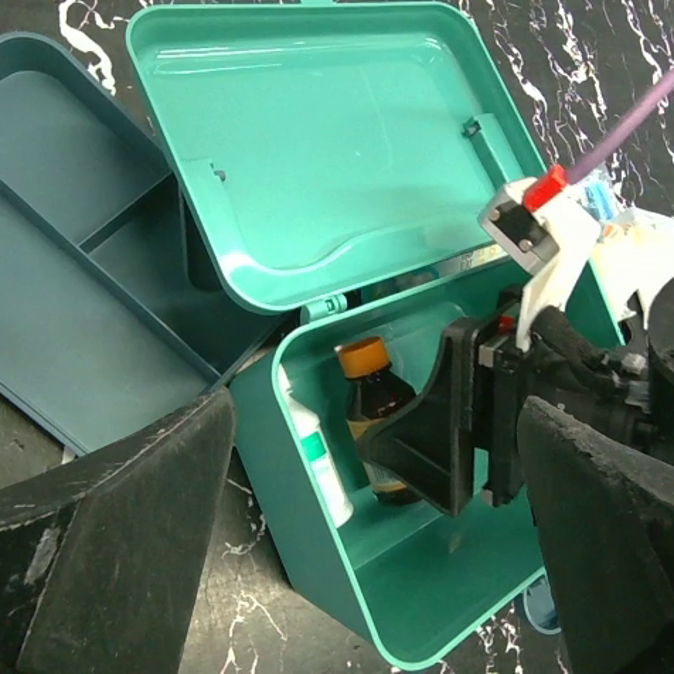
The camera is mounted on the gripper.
Counting only the direction the gripper points, the brown bottle is ahead of the jaw tips by 10 centimetres.
Right now, the orange cap at 366,356 is 17 centimetres from the gripper tips.
